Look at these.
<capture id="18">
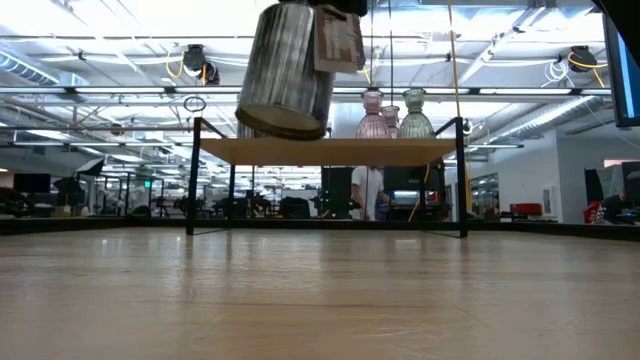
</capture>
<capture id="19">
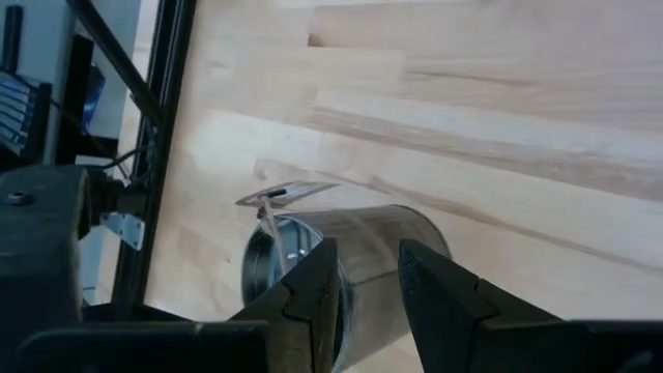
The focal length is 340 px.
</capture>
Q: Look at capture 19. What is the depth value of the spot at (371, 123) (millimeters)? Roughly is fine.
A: About 344 mm
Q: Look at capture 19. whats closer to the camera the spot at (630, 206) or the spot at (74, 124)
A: The spot at (630, 206)
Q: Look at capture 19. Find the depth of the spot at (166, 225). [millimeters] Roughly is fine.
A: About 551 mm
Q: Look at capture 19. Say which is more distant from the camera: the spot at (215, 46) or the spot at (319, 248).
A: The spot at (215, 46)
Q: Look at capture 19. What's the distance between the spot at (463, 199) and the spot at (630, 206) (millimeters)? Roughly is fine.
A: About 111 mm
